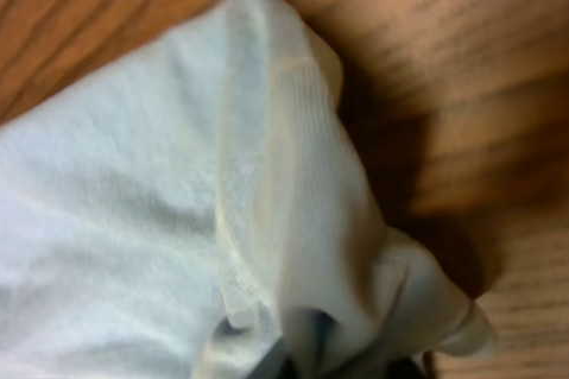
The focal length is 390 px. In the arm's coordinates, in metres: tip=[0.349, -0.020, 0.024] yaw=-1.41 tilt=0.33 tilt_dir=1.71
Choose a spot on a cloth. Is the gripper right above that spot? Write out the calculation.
Cloth: at (177, 238)
Where the gripper would land: (335, 353)
Gap right in the picture ≈ -0.068 m
Gap up in the picture ≈ 0.007 m
Picture right, in the arm's axes = (cos(yaw), sin(yaw)) = (cos(-1.41), sin(-1.41)) = (0.160, -0.987)
Picture up, in the arm's axes = (-sin(yaw), cos(yaw)) = (0.987, 0.160)
Move = gap right × picture right + gap up × picture up = -0.068 × (0.160, -0.987) + 0.007 × (0.987, 0.160) = (-0.004, 0.068) m
New position = tip + move = (0.349, -0.020) + (-0.004, 0.068) = (0.345, 0.048) m
Length of the move = √((-0.004)² + 0.068²) = 0.068 m
Lined up (within 0.02 m)? 0.068 ≥ 0.02, so no
